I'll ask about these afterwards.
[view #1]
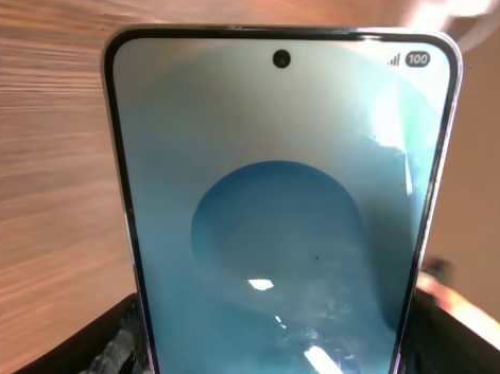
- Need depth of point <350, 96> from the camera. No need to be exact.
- Around 7 centimeters.
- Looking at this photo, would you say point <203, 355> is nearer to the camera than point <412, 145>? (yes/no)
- No.
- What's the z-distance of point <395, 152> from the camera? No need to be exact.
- Around 8 centimeters.
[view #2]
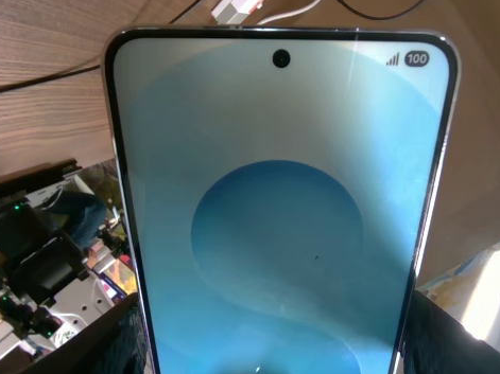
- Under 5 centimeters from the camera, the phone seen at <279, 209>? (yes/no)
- No.
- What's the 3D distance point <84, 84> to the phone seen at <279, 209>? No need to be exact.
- Around 38 centimeters.
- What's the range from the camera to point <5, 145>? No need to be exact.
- Around 39 centimeters.
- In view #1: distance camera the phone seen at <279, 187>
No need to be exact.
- Around 8 centimeters.
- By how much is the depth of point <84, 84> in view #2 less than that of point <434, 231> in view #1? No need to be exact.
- 42 centimeters.
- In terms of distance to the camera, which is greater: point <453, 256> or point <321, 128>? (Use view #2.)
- Point <453, 256>.
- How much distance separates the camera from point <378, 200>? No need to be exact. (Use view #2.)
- Around 8 centimeters.
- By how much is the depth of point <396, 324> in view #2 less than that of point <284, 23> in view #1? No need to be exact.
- 14 centimeters.
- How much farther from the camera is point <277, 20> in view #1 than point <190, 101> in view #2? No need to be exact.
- 15 centimeters.
